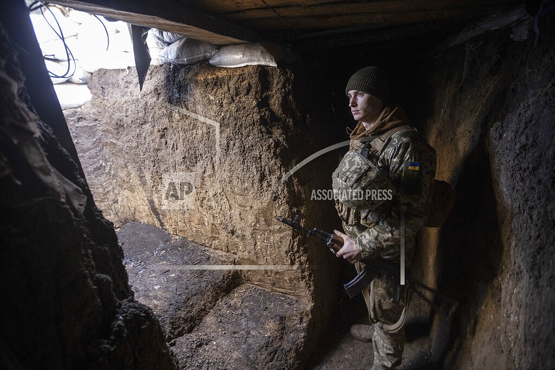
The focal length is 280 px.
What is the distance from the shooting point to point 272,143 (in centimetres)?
203

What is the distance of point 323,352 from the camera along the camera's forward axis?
2.39 metres

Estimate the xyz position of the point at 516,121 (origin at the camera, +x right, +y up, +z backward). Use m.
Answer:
(1.15, 0.31, -1.33)

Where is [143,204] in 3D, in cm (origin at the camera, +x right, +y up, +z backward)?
(-138, -20, -284)

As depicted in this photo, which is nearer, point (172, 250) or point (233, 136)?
point (233, 136)

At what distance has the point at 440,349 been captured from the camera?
209 cm

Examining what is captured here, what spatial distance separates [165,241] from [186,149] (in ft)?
3.17

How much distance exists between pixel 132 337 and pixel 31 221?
0.59m

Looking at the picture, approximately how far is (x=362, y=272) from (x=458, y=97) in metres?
1.36

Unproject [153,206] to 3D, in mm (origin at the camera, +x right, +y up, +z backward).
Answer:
(-1247, -218, -2777)

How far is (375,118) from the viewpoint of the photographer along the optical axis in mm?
1693

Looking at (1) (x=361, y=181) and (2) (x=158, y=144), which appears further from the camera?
(2) (x=158, y=144)

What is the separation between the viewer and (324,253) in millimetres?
2469

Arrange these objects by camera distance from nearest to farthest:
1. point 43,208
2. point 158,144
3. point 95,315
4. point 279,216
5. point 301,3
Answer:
point 43,208, point 95,315, point 301,3, point 279,216, point 158,144

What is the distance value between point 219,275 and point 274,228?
0.68m

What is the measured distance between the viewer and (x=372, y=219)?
166cm

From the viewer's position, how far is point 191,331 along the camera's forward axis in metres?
2.03

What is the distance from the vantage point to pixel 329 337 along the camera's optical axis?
2523 millimetres

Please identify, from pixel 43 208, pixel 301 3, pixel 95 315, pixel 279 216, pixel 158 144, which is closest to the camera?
pixel 43 208

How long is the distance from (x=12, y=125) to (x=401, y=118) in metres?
1.73

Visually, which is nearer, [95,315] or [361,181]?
[95,315]

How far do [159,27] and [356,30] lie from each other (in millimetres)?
1253

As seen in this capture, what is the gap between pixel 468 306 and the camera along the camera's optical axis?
1.71m
